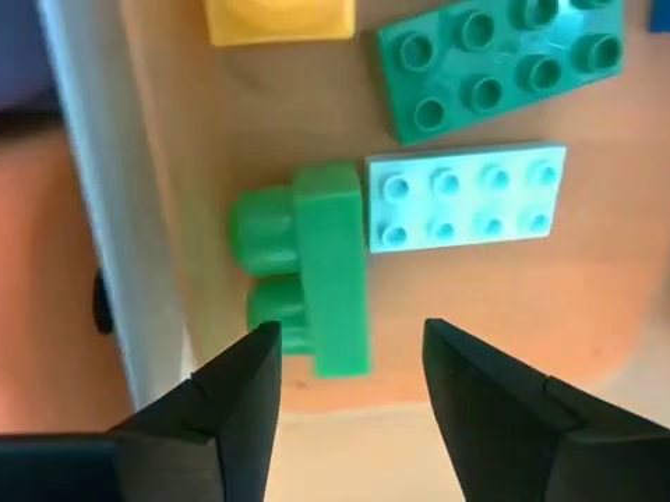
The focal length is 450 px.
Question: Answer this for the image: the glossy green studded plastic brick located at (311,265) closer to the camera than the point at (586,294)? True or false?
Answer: True

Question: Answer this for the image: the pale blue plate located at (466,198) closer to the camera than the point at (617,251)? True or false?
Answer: True

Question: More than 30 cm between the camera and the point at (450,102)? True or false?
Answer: False

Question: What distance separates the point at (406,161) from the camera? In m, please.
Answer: Roughly 0.140 m

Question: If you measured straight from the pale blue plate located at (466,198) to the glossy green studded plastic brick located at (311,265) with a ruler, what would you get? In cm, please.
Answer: Roughly 5.5 cm

